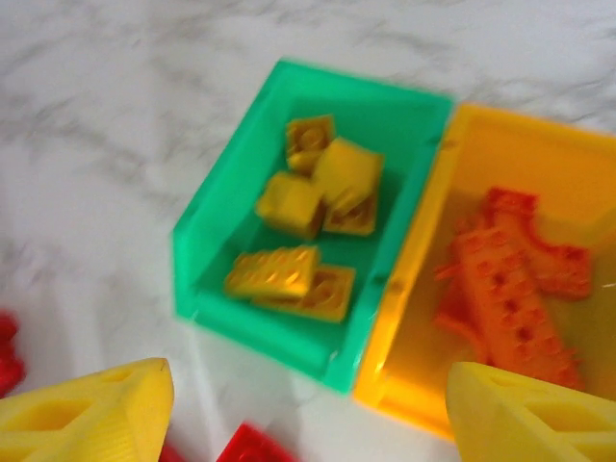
To get the yellow-orange container @ (559, 163) to the horizontal middle of the wrist-camera image, which way does it need to be moved sideways?
Options: left | right
Answer: left
which way does the orange clip brick @ (283, 271) need to move to get to the yellow-orange container @ (559, 163)? left or right?
Options: right | left
Answer: right
The direction from the orange clip brick @ (283, 271) to the yellow-orange container @ (559, 163) in the image: down or up?
Options: down | up
Answer: up
